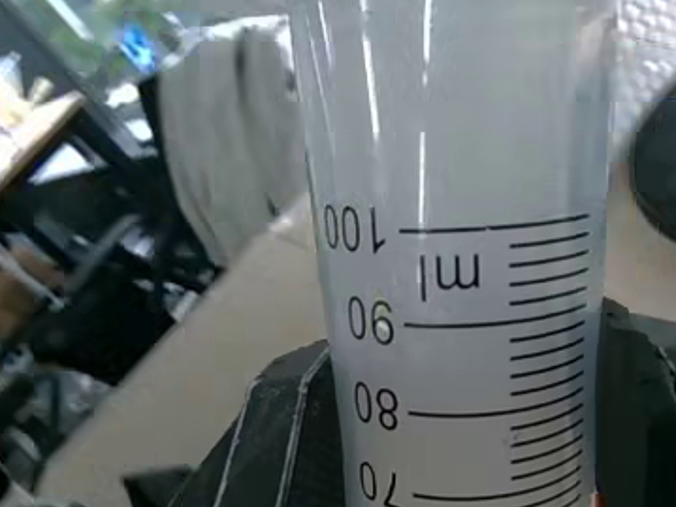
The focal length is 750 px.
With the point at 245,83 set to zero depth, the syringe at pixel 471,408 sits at -96.1 cm.
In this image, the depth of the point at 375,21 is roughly 7.9 cm.
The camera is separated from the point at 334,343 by 8.9 cm.
